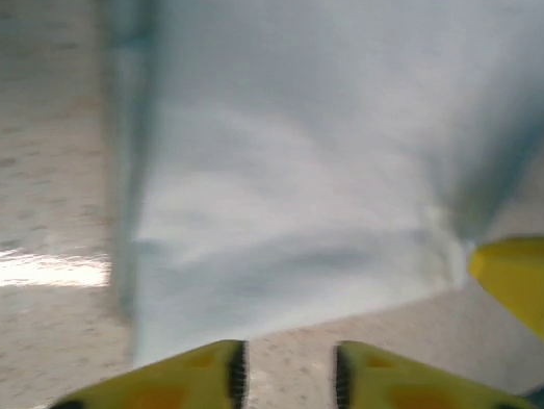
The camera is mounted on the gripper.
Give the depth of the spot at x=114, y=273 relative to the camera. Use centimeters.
15.8
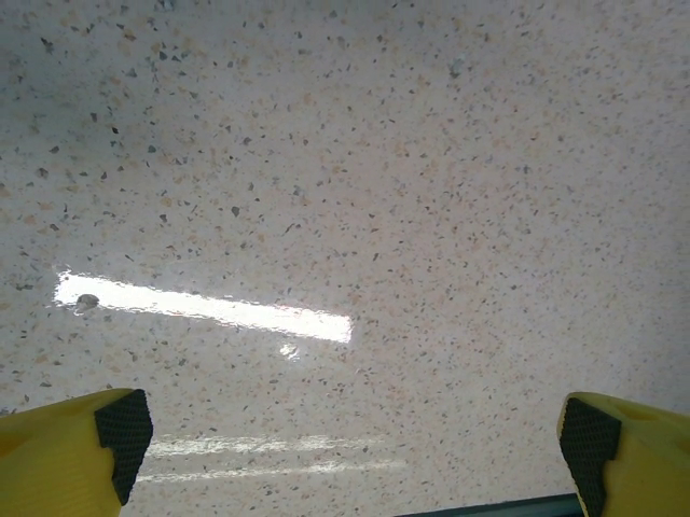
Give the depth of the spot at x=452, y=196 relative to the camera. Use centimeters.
21.3
